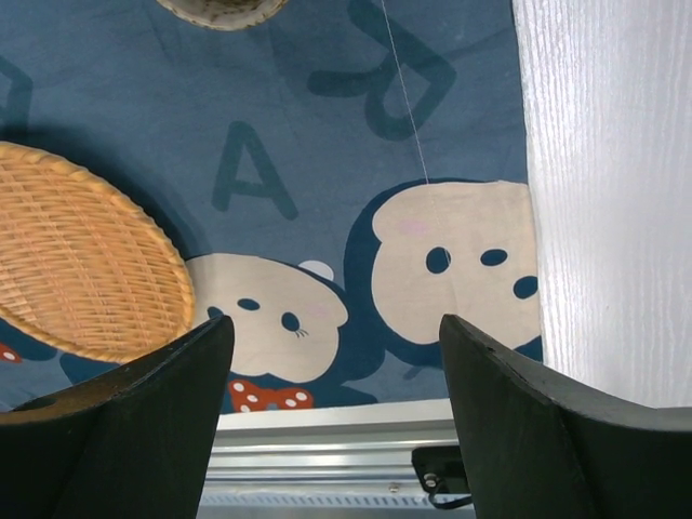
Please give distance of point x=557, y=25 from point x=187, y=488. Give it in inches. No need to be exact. Approximately 8 inches.
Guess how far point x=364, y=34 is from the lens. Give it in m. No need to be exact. Approximately 0.18 metres.
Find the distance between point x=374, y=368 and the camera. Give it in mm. Approximately 320 millimetres.
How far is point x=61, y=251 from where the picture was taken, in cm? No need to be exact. Approximately 29 centimetres.
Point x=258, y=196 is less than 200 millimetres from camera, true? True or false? False.
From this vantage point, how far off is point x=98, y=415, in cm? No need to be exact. Approximately 7 centimetres.
